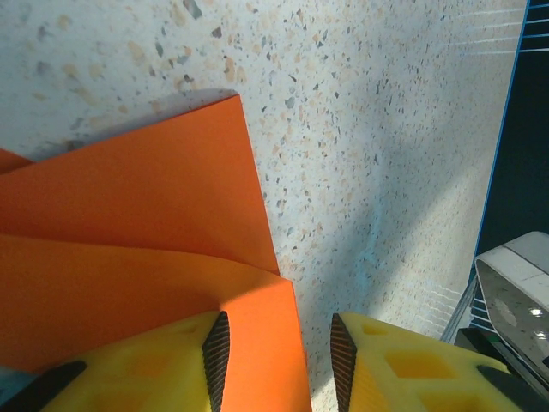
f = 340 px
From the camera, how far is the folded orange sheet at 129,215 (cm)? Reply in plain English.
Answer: It's about 6.8 cm away.
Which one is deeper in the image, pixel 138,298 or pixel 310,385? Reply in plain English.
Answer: Pixel 310,385, I'd say.
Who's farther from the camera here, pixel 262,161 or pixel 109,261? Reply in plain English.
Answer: That would be pixel 262,161.
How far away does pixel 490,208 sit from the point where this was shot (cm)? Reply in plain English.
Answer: It's about 57.5 cm away.
